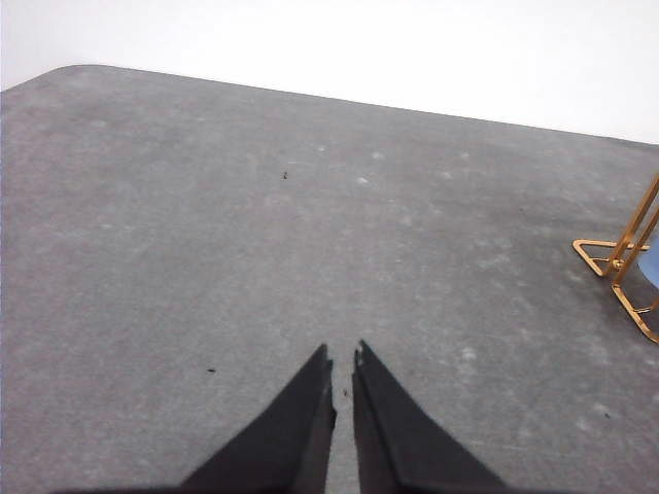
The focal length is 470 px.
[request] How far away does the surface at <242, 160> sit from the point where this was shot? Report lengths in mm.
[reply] Roughly 481 mm.
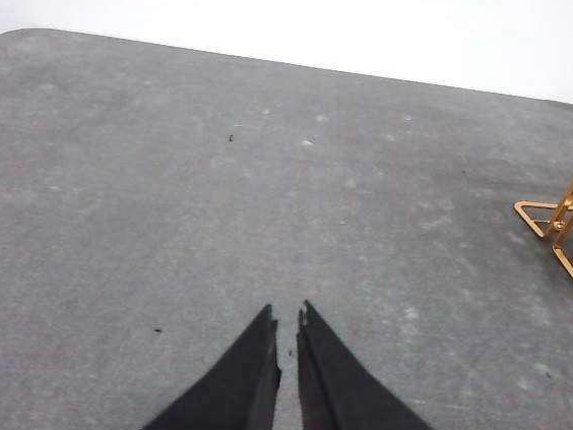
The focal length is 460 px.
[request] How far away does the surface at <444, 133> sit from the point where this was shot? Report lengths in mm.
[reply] Roughly 549 mm.
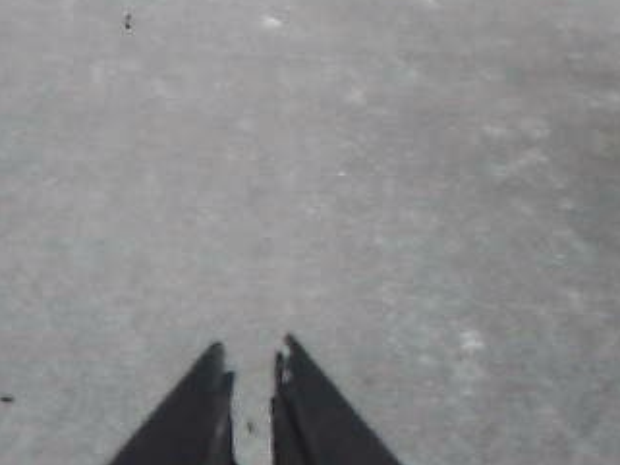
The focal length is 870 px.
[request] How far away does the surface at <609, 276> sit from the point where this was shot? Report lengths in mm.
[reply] Roughly 346 mm.
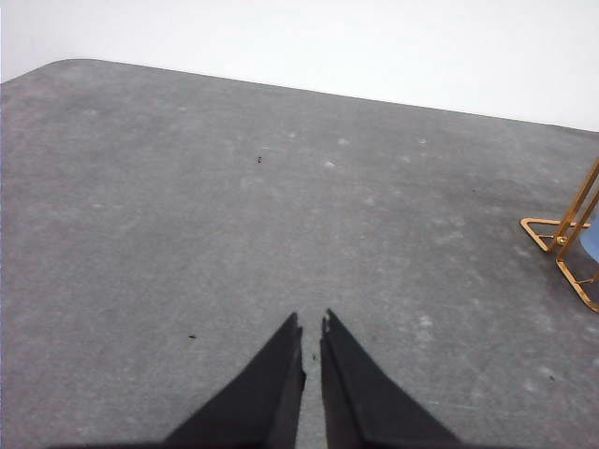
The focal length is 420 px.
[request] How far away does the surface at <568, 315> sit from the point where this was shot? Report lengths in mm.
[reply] Roughly 318 mm.
